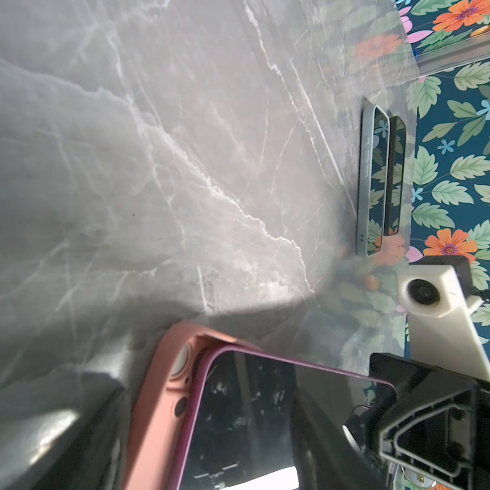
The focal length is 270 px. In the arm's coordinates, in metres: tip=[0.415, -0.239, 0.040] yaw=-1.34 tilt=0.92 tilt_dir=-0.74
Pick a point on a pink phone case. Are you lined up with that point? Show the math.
Pink phone case: at (188, 424)
Going straight down, the gripper lands at: (181, 390)
Error right in the picture ~ 0.001 m
Error up in the picture ~ -0.012 m
Picture right, in the arm's axes = (cos(yaw), sin(yaw)) = (cos(-1.34), sin(-1.34)) = (0.229, -0.973)
Picture up, in the arm's axes = (-sin(yaw), cos(yaw)) = (0.973, 0.229)
Move = error right * picture right + error up * picture up = 0.001 * (0.229, -0.973) + (-0.012) * (0.973, 0.229) = (-0.011, -0.004) m
New position = tip + move = (0.415, -0.239) + (-0.011, -0.004) = (0.404, -0.243) m
Distance to move = sqrt((-0.011)**2 + (-0.004)**2) = 0.012 m
Lined up (within 0.02 m)? 0.012 < 0.02, so yes
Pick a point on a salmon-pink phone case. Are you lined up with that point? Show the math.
Salmon-pink phone case: at (159, 410)
Going straight down, the gripper lands at: (181, 390)
Error right in the picture ~ -0.010 m
Error up in the picture ~ -0.004 m
Picture right, in the arm's axes = (cos(yaw), sin(yaw)) = (cos(-1.34), sin(-1.34)) = (0.229, -0.973)
Picture up, in the arm's axes = (-sin(yaw), cos(yaw)) = (0.973, 0.229)
Move = error right * picture right + error up * picture up = -0.010 * (0.229, -0.973) + (-0.004) * (0.973, 0.229) = (-0.006, 0.009) m
New position = tip + move = (0.415, -0.239) + (-0.006, 0.009) = (0.409, -0.230) m
Distance to move = sqrt((-0.006)**2 + 0.009**2) = 0.011 m
Lined up (within 0.02 m)? 0.011 < 0.02, so yes
